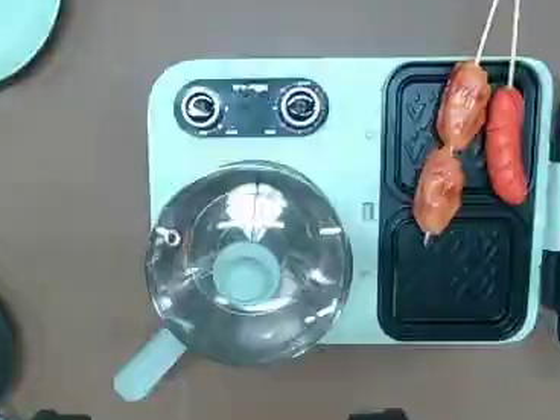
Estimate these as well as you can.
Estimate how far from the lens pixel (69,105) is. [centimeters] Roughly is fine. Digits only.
57
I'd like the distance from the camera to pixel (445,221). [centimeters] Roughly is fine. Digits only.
51
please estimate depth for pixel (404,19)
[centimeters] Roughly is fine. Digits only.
56
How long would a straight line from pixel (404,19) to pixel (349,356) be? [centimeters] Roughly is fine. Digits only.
33
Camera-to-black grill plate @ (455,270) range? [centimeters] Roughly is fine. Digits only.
54
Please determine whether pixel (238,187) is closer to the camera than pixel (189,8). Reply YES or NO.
YES.
